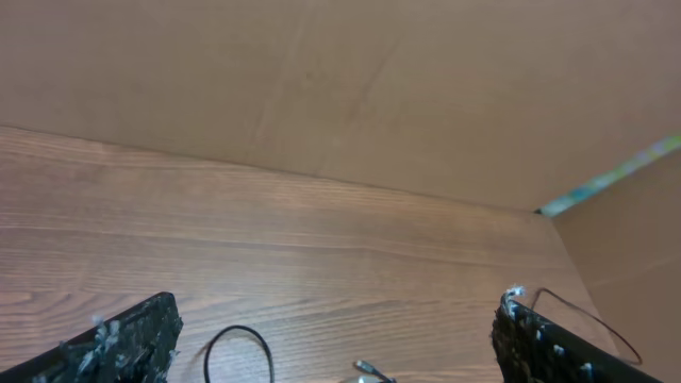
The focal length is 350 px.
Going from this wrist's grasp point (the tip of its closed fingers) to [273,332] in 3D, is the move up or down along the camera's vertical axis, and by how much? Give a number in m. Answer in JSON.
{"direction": "down", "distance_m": 0.178}

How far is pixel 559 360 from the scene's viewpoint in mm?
69

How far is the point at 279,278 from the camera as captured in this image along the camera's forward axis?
1.877 ft

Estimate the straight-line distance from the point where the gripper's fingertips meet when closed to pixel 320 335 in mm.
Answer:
494

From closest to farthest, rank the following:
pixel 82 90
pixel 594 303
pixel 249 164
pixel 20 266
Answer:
1. pixel 20 266
2. pixel 82 90
3. pixel 249 164
4. pixel 594 303

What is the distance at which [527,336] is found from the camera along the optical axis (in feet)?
0.261

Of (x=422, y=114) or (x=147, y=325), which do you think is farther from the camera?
(x=422, y=114)

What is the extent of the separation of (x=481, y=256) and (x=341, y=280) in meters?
0.375

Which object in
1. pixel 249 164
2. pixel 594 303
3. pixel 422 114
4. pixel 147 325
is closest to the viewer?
pixel 147 325

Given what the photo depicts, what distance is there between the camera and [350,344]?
56.0cm

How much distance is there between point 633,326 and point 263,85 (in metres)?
0.972

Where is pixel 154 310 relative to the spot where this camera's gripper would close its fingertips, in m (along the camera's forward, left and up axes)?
(-0.012, 0.044, 0.005)

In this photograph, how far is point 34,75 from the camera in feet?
1.525

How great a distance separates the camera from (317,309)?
0.570 m

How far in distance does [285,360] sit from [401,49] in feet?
1.595

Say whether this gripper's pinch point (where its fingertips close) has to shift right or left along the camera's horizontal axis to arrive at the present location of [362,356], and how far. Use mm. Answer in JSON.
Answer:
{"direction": "right", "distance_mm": 34}

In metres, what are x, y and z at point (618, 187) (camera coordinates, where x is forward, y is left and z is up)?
(0.867, -0.702, 0.011)

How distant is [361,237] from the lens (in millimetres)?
687

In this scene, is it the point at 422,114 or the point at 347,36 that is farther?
the point at 422,114

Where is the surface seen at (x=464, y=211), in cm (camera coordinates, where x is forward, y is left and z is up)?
(86.8, -30.8, -4.8)

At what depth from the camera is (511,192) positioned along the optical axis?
88.1 centimetres

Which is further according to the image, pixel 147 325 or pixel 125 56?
pixel 125 56

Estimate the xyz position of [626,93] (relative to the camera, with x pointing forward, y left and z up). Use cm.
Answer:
(62.6, -52.1, 18.1)

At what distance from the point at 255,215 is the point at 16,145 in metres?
0.369

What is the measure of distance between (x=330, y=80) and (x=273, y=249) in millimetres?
296

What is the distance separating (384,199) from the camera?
77.3 centimetres

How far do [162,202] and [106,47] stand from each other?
0.236 meters
